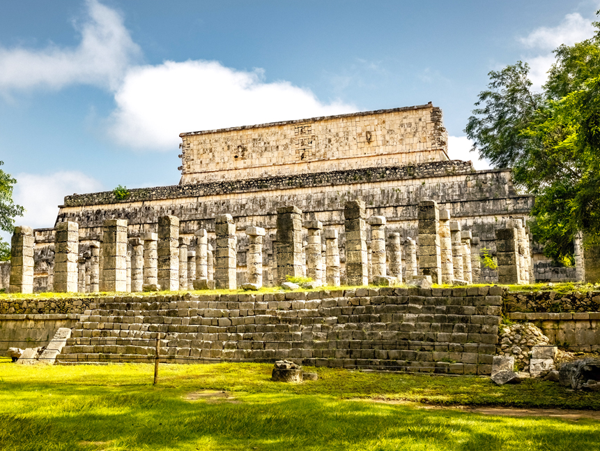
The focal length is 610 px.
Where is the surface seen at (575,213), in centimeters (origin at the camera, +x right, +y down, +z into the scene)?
(479, -21, 1071)

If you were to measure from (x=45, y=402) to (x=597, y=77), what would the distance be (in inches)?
375

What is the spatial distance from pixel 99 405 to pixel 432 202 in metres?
9.64

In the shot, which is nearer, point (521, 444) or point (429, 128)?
point (521, 444)

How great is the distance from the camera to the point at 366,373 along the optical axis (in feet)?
30.4

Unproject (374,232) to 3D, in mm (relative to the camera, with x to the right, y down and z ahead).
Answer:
(1932, 188, 15909)

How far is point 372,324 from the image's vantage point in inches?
411

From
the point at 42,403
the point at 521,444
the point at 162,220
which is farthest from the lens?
the point at 162,220

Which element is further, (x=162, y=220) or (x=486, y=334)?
(x=162, y=220)

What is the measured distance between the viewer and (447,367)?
911 cm

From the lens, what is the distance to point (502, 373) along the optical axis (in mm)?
8469

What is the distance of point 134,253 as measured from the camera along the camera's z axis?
20.3 metres

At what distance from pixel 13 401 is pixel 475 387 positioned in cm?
572

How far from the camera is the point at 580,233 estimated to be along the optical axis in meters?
17.0

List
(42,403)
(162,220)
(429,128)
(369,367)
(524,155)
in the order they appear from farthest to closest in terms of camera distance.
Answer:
(429,128), (524,155), (162,220), (369,367), (42,403)

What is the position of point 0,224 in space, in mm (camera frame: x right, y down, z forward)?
(-8769, -32, 17890)

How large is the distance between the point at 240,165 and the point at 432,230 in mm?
17598

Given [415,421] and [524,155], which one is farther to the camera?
[524,155]

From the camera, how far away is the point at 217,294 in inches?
492

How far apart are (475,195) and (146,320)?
46.4 feet

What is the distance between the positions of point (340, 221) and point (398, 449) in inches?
711

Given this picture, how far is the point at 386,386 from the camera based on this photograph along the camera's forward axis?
8334 millimetres

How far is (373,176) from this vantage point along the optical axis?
24.0 meters
